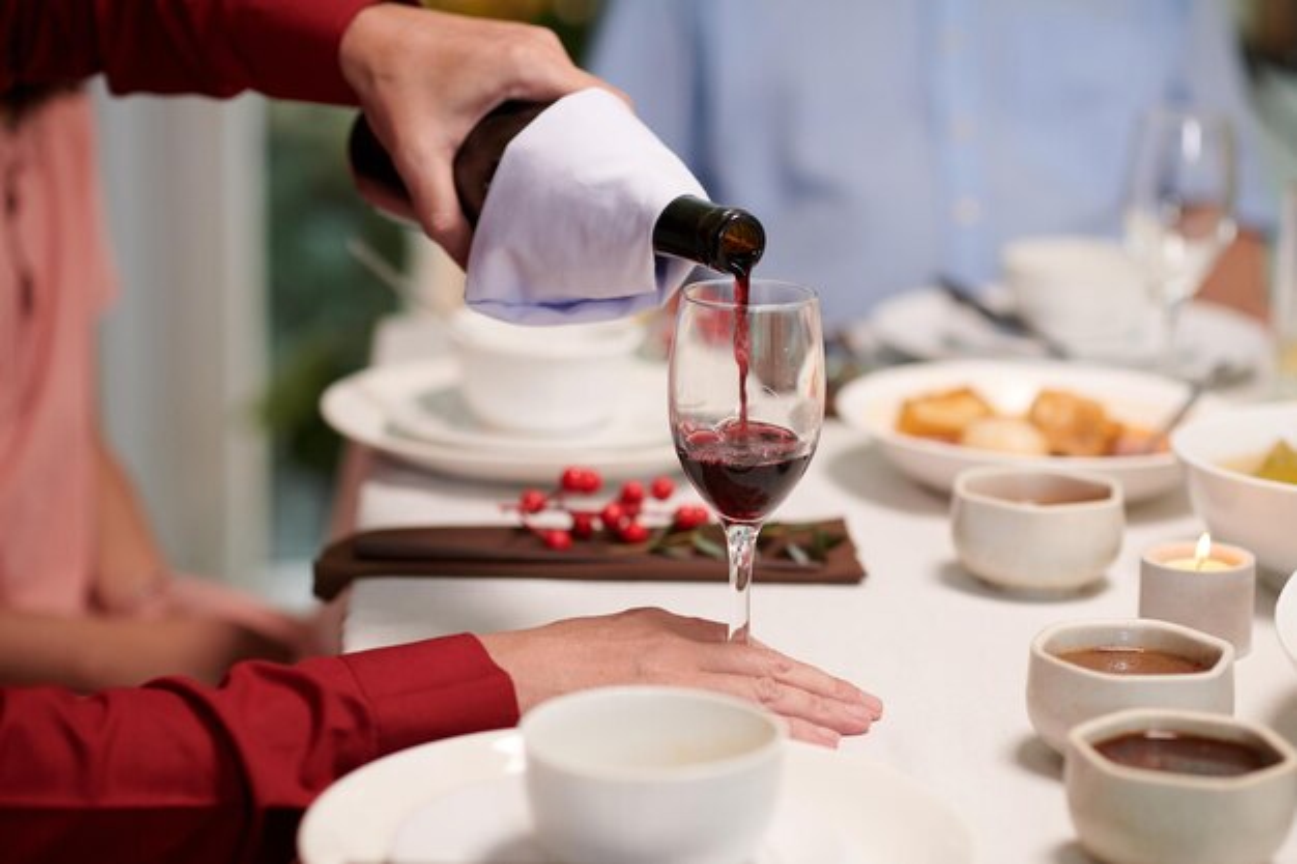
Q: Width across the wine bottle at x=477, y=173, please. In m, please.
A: 0.06 m
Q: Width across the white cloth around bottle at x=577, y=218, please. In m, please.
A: 0.11 m
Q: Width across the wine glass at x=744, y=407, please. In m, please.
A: 0.07 m
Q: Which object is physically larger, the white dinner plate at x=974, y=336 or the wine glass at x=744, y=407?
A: the white dinner plate
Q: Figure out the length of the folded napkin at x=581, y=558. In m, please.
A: 0.27 m
